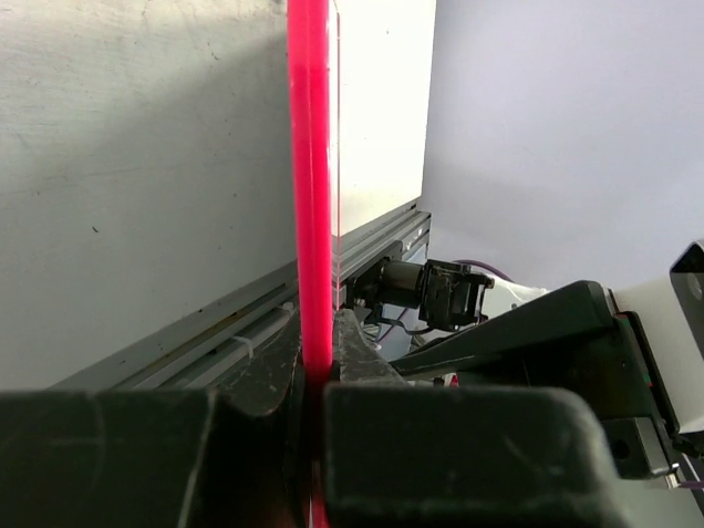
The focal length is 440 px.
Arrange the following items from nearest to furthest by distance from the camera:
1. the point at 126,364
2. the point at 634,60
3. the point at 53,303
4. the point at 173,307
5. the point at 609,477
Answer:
the point at 609,477
the point at 53,303
the point at 126,364
the point at 173,307
the point at 634,60

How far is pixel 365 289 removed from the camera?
21.86 inches

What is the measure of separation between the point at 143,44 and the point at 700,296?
269 mm

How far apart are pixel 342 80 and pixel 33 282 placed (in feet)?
1.091

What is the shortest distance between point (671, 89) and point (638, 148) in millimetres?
91

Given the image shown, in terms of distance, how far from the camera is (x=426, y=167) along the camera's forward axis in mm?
825

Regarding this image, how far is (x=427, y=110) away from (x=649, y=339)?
0.688 metres

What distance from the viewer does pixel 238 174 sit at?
11.72 inches

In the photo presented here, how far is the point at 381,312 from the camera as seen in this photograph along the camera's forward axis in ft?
2.035

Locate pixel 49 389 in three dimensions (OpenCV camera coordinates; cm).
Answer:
(-13.9, 5.7, 19.4)

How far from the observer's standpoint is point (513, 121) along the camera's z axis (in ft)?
2.451

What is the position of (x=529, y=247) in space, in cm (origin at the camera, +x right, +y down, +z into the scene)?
(32.5, -3.0, 79.7)

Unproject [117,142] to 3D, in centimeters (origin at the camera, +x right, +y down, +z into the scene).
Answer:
(-11.3, -5.9, 20.7)

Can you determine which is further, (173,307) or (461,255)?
(461,255)

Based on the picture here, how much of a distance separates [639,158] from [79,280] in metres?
0.786

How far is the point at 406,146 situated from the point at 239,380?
2.026 feet

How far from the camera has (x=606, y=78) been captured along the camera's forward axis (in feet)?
2.235

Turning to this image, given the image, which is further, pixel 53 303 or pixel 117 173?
pixel 117 173

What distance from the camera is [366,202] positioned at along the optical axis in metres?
0.536

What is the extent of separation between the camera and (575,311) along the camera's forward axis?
18.2 centimetres

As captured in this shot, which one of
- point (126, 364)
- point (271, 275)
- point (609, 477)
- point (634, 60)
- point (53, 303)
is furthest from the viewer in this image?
point (634, 60)

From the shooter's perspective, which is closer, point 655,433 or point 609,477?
point 609,477

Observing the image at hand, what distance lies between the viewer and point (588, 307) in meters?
0.179
